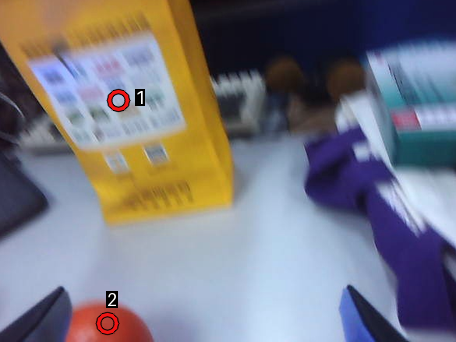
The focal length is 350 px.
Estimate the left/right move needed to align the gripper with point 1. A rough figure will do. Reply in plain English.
Measured left/right from the fingertips, point 1 sits 10 centimetres to the left.
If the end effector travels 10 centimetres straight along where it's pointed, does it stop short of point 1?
Yep
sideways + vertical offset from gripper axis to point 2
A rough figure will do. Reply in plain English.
To aim the arm at point 2, jog it 7 centimetres to the left and 12 centimetres down.
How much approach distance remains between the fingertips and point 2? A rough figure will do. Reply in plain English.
The approach depth from the fingertips to point 2 is about 7 centimetres.
